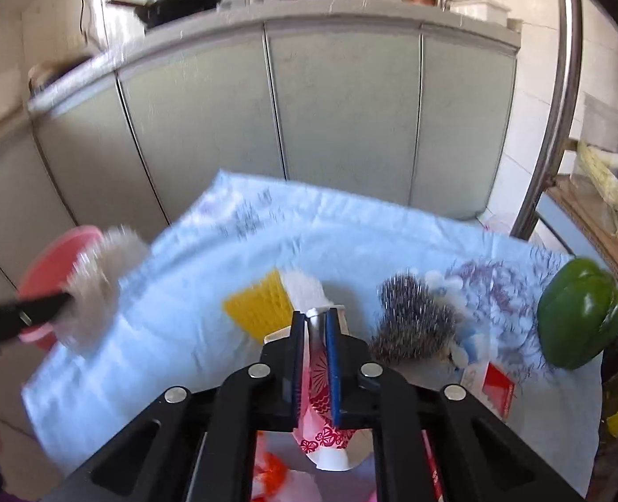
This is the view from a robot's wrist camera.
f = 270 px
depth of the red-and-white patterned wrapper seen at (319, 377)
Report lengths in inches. I'd estimate 4.3 inches.
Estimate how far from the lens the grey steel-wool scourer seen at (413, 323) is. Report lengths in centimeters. That's 17.2 centimeters.
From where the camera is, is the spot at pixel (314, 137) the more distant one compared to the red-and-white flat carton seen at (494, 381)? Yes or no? Yes
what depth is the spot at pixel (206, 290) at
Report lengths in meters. About 0.248 meters.
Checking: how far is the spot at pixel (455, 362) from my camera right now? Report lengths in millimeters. 176 millimeters.
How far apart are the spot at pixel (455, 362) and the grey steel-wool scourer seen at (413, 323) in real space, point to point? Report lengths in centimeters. My estimate is 5.6 centimeters.
